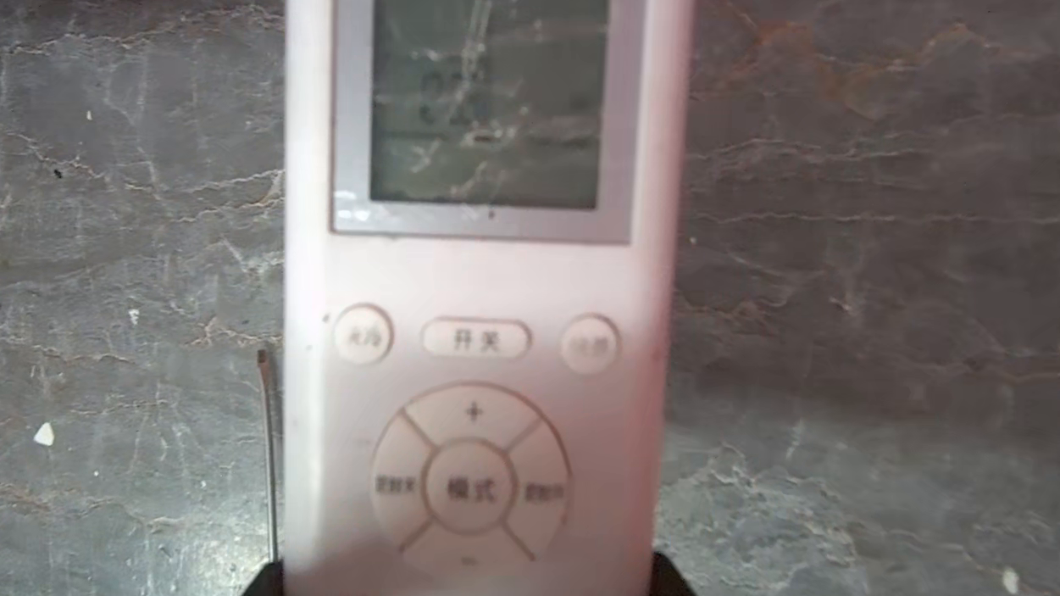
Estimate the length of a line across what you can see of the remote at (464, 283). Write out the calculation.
Actual size ≈ 5.1 cm
Endpoints: (284, 281), (672, 286)
Size in the image = √((672 - 284)² + (286 - 281)²) = 388 px
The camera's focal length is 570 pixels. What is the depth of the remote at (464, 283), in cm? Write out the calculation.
Distance = focal length × actual size / size in the image = 570 × 5.1 / 388 = 7.5 cm
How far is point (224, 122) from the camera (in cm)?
21.9
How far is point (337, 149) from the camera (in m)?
0.072
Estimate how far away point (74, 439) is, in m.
0.225
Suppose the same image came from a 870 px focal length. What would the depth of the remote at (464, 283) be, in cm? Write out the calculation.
Distance = focal length × actual size / size in the image = 870 × 5.1 / 388 = 11.4 cm
